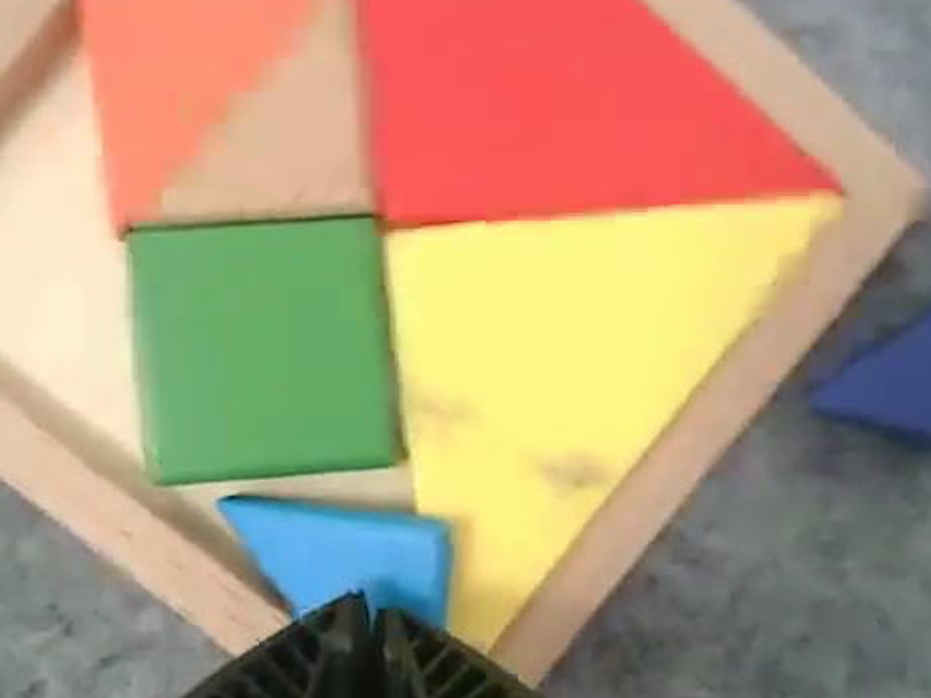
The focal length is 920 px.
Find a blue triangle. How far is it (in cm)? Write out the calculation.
Location: (320, 555)
Edges: (252, 553), (448, 573)
Apparent size = √((448 - 252)² + (573 - 553)²) = 197 px
Actual size ≈ 2.8 cm
Distance from the camera = focal length · actual size / apparent size = 920 · 2.8 / 197 = 13.1 cm
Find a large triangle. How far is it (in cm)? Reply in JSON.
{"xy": [517, 106], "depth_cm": 13.2}
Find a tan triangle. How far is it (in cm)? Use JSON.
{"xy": [288, 154], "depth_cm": 12.9}
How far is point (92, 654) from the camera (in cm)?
14.0
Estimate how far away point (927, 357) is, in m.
0.141
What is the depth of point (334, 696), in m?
0.113
